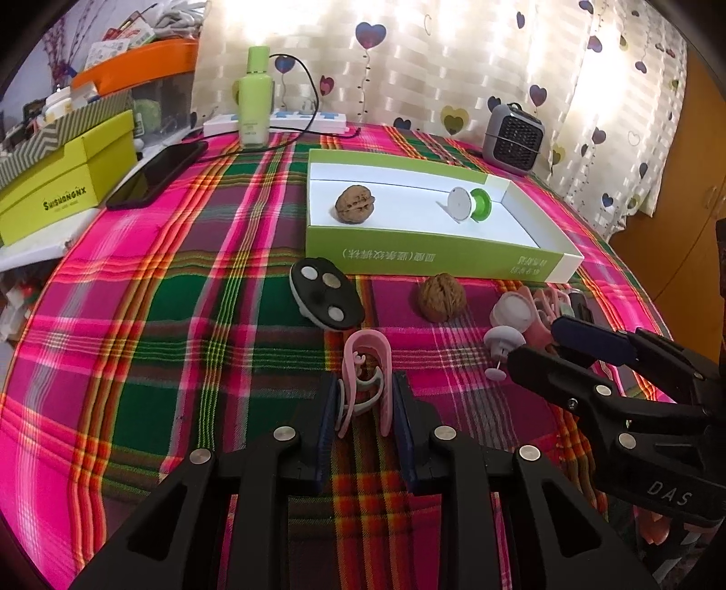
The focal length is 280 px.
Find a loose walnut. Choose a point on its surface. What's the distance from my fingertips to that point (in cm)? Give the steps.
Where the fingertips would meet: at (362, 381), depth ≈ 13.1 cm
Loose walnut: at (441, 297), depth ≈ 15.2 cm
Ahead = object depth - fingertip depth = 15.2 - 13.1 = 2.1 cm
Right of the fingertips ≈ 4.4 cm
Down from the fingertips ≈ -4.1 cm
Straight-line distance = √(ahead² + right² + down²) = √(2.1² + 4.4² + (-4.1)²) = 6.4 cm
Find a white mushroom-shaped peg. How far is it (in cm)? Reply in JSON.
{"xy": [504, 339], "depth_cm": 13.6}
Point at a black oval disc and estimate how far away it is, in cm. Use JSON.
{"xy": [326, 300], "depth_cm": 13.8}
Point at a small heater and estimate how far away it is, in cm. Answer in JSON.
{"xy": [513, 139], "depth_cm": 39.3}
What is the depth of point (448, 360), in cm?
14.7
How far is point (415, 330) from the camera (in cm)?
15.7
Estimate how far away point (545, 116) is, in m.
0.478
